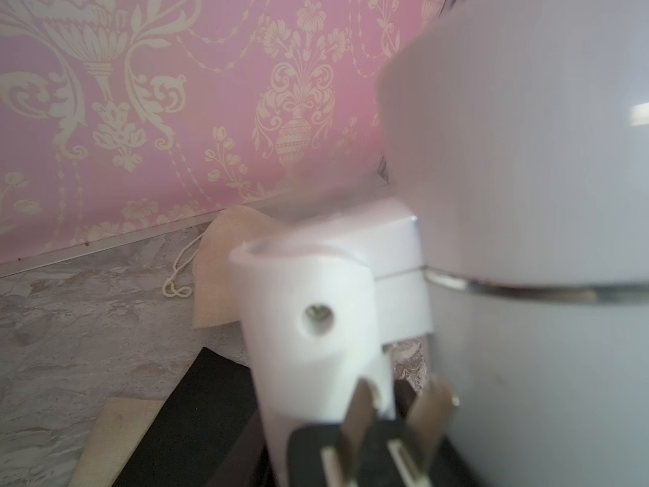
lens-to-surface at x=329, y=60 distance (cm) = 48.0
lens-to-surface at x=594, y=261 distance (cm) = 4.1
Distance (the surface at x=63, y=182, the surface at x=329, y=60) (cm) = 43.3
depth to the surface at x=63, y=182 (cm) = 38.2
